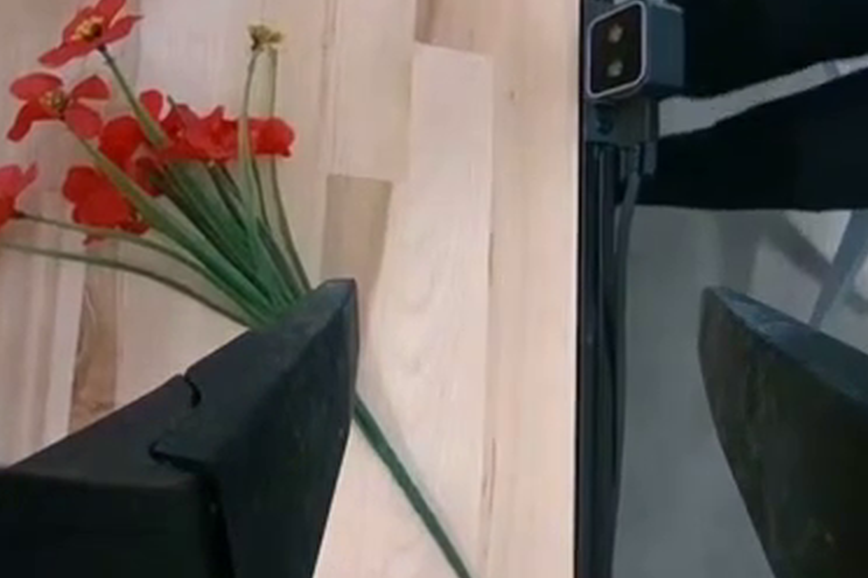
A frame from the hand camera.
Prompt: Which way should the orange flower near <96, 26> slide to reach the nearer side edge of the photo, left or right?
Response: left

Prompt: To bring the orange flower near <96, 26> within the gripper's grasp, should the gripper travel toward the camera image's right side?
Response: no

